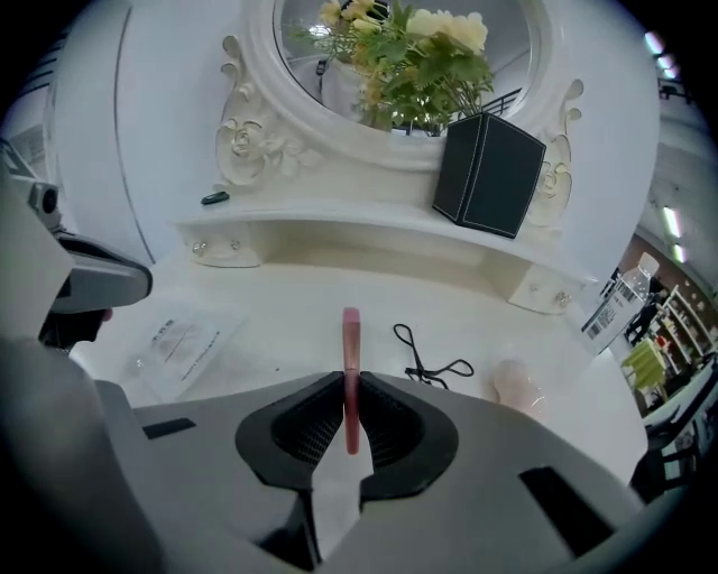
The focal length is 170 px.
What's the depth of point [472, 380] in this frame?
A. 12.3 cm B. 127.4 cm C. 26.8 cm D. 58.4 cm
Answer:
A.
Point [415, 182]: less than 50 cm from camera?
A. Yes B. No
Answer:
A.
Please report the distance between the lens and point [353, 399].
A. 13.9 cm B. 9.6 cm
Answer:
B.
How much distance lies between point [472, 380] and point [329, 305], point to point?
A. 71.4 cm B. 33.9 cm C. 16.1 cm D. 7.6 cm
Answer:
C.
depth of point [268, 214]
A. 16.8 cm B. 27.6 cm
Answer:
A.
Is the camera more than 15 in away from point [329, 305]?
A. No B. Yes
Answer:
A.
